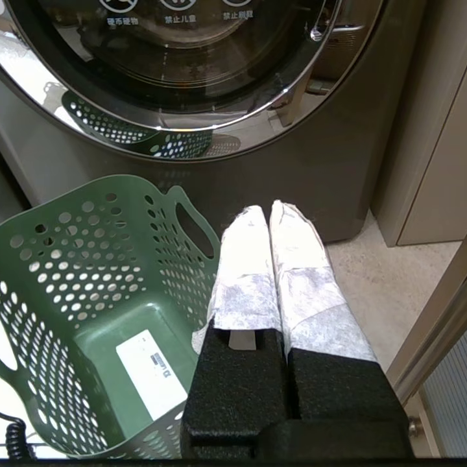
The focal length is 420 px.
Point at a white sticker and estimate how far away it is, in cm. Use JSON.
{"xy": [152, 375], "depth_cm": 73.7}
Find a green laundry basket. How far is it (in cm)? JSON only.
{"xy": [97, 274], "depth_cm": 74.3}
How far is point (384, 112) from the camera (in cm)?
64.9
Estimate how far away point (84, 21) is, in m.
0.511
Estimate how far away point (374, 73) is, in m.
0.592
